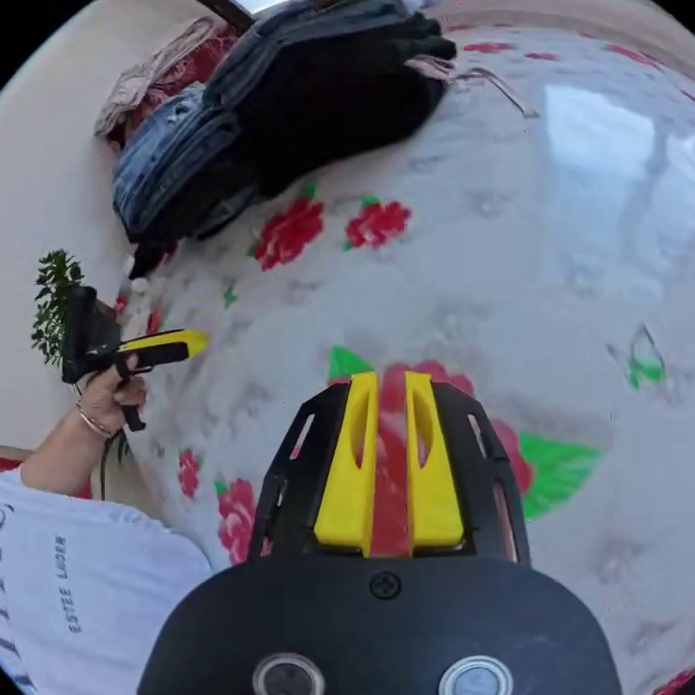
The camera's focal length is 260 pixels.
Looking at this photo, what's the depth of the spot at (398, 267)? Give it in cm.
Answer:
25.0 cm
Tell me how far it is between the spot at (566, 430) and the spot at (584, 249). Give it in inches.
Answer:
6.1 in
